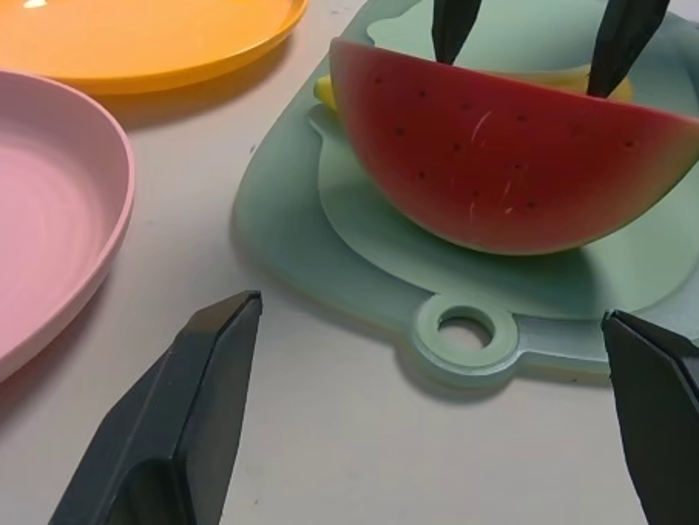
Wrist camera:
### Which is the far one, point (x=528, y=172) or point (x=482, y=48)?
That would be point (x=482, y=48).

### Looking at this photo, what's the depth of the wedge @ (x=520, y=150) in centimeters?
About 20.8 cm.

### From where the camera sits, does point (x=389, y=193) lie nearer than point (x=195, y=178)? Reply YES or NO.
YES.

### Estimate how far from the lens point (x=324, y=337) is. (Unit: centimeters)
21.7 cm from the camera.

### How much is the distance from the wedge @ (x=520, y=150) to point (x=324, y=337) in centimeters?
Just about 9.4 cm.

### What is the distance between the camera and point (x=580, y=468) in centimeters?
That's 18.0 cm.

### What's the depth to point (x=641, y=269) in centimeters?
Somewhere near 23.1 cm.

